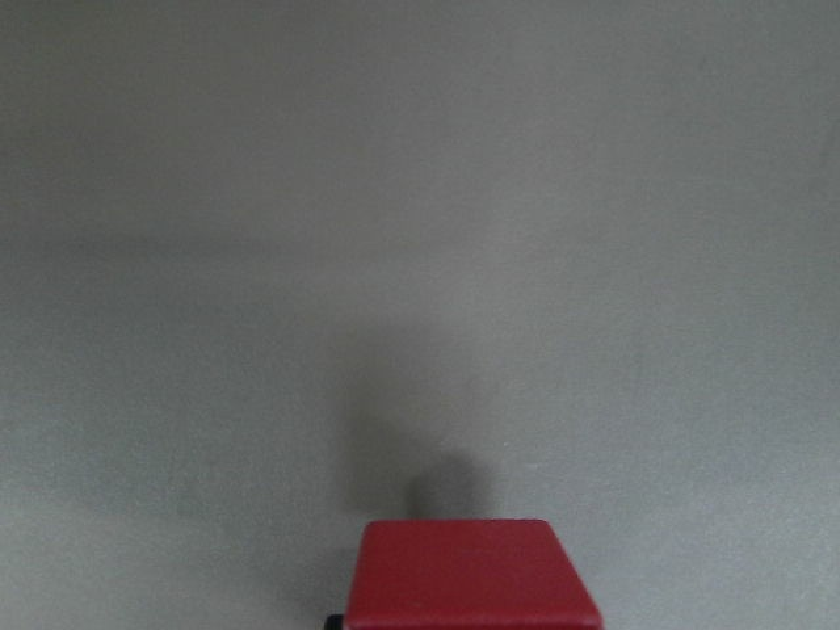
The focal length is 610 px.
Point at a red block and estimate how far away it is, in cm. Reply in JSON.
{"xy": [427, 574], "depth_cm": 12.8}
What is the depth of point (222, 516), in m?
0.18
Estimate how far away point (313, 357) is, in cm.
17.4
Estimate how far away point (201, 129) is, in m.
0.17
